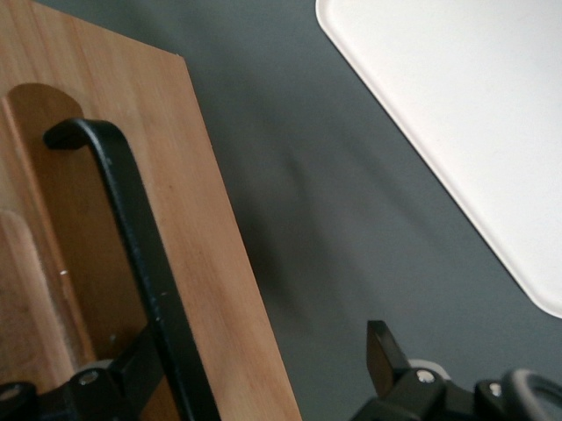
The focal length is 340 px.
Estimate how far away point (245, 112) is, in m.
0.397
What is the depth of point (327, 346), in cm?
40.1
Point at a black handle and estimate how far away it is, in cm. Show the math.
Location: (132, 254)
Edges: (74, 118), (213, 396)
Span in pixels = sqrt((213 - 74)^2 + (396 - 118)^2) = 311 px
Actual span: about 10.8 cm
Distance from the camera = focal length * actual span / span in pixels = 340 * 10.8 / 311 = 11.8 cm
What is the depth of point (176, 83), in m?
0.230
